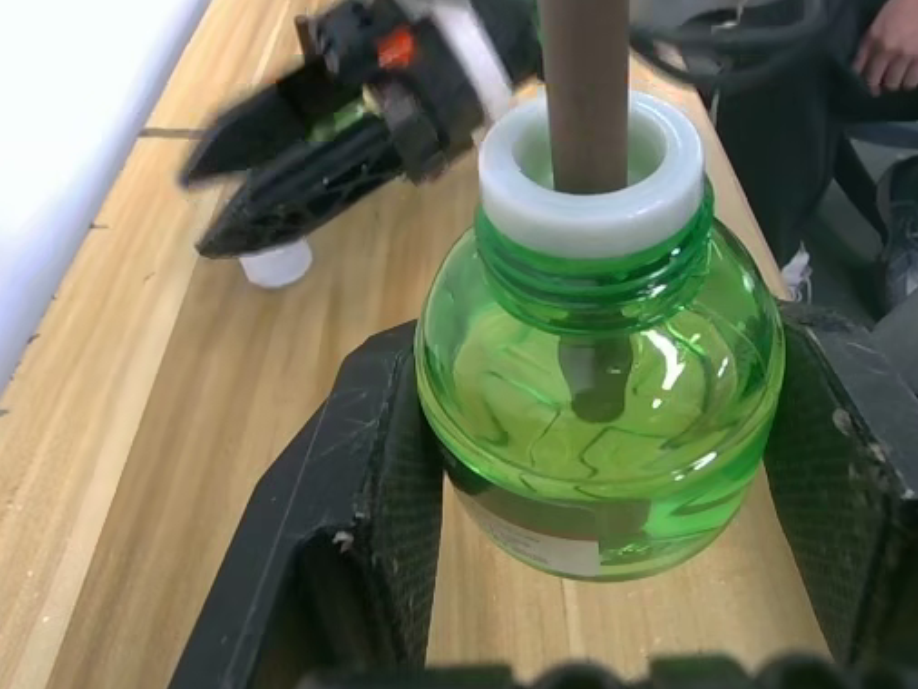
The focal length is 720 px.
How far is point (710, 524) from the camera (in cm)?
7.9
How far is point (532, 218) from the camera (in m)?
0.064
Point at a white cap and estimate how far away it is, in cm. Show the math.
Location: (273, 269)
Edges: (247, 275), (310, 258)
Apparent span = sqrt((310 - 247)**2 + (275 - 258)**2) = 65 px
True span ~ 2.5 cm
Depth = focal length * true span / apparent span = 720 * 2.5 / 65 = 27.7 cm
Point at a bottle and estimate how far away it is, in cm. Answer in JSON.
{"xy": [599, 332], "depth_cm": 7.0}
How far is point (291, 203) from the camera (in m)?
0.242
